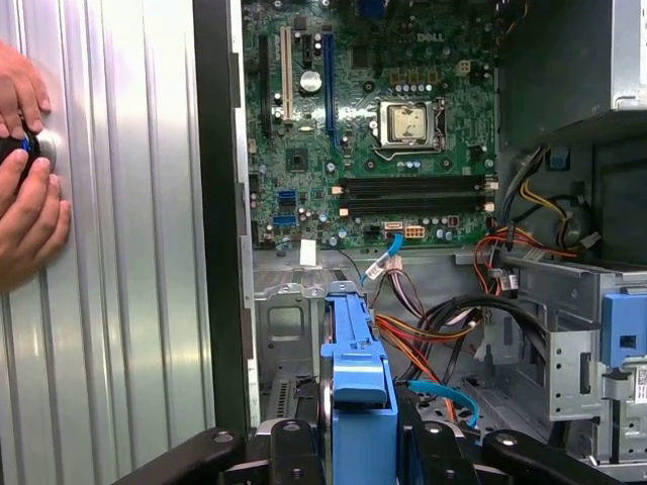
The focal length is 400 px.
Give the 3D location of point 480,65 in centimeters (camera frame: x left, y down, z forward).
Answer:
(-15.4, -17.9, 38.9)

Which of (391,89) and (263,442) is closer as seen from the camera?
(263,442)

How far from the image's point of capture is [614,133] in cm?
33.5

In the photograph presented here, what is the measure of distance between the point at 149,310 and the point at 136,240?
0.073 metres

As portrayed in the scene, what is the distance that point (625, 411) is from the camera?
0.874 feet

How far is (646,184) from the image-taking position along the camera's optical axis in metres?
0.345

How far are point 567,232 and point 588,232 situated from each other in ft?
0.066

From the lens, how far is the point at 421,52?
38.5 centimetres

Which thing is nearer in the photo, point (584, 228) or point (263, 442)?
point (263, 442)

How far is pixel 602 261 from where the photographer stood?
0.390 metres

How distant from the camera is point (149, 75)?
1.288 ft

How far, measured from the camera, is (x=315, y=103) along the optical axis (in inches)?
15.16

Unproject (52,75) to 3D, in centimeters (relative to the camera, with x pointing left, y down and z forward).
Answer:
(26.6, -16.9, 38.8)

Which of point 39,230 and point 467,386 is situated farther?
point 467,386

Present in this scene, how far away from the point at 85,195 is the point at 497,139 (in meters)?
0.419

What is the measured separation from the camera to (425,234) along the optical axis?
396mm

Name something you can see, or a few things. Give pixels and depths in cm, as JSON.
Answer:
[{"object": "motherboard", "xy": [384, 121], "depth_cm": 38.7}]

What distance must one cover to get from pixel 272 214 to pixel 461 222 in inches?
7.40
